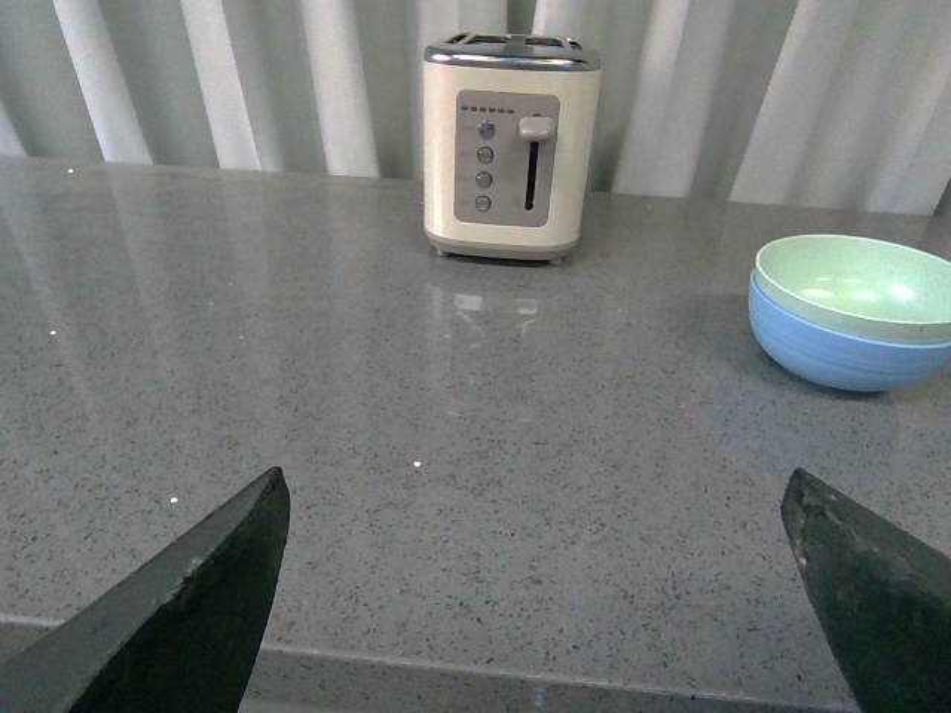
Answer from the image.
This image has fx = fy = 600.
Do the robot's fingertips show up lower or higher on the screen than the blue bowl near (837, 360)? lower
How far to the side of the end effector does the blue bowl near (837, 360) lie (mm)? 220 mm right
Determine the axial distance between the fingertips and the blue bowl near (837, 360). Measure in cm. roughly 24.6 cm
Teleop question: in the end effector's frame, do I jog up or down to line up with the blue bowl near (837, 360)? down
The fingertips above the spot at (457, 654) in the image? yes
